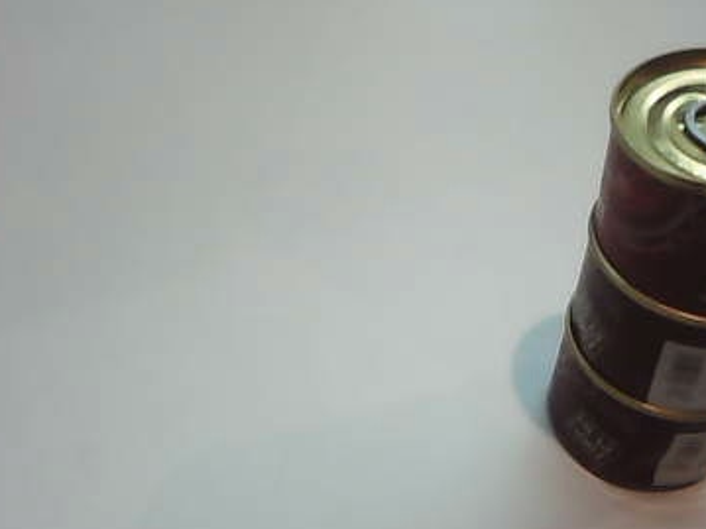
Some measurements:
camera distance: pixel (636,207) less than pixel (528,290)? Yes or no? Yes
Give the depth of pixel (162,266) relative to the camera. The camera is 30.2 cm from pixel (162,266).
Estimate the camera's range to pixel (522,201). It's 32.6 cm away.
